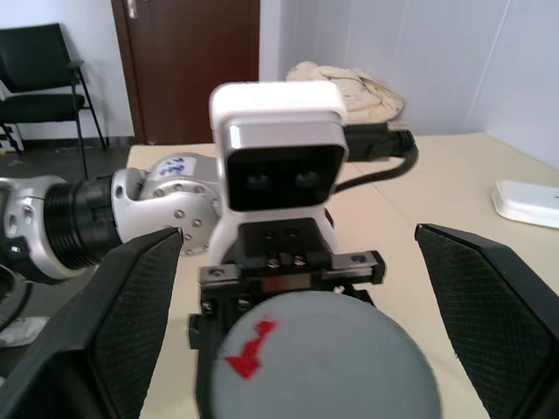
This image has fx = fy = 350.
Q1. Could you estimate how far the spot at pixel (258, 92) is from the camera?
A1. Around 4.6 inches.

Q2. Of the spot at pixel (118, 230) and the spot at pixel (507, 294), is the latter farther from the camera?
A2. No.

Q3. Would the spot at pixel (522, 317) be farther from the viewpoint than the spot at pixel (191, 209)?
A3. No.

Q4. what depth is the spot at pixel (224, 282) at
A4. That's 4.9 inches.

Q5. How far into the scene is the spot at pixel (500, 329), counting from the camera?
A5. Maybe 2.6 inches.

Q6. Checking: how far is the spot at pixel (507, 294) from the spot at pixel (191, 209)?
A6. It's about 6.3 inches.

